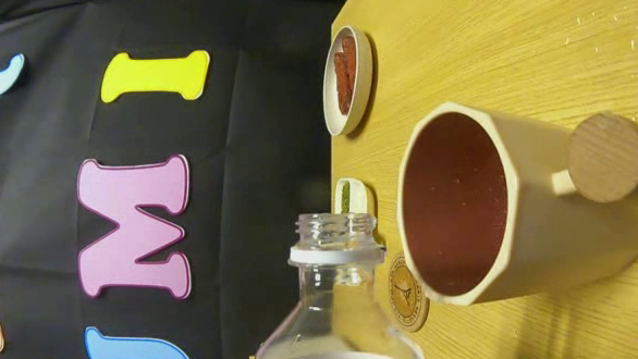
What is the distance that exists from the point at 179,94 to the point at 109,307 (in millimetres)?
608

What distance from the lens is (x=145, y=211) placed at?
0.75 m

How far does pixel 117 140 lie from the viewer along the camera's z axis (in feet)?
2.53

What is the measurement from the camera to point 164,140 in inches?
31.23

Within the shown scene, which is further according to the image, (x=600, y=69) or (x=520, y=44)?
(x=520, y=44)

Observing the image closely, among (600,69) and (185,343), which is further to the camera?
(185,343)

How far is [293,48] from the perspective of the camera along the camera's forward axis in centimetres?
91.2

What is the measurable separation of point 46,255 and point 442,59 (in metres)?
0.93

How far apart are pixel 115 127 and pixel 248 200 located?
1.332 feet

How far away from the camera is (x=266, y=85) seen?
87.2 centimetres

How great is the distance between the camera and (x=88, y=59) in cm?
80.3

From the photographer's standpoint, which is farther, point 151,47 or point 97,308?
point 151,47

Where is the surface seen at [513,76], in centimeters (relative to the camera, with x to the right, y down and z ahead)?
(13.6, -9.2, 22.2)

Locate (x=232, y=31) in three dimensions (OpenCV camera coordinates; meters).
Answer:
(-0.242, -0.481, 0.893)

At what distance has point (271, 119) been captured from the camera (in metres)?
0.85

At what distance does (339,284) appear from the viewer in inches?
3.97

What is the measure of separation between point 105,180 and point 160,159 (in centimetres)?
15.1

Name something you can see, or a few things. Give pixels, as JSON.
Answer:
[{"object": "round wooden handle", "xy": [618, 160]}, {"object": "small round dish", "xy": [347, 81]}, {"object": "round coaster", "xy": [407, 293]}, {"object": "cup", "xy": [499, 203]}]
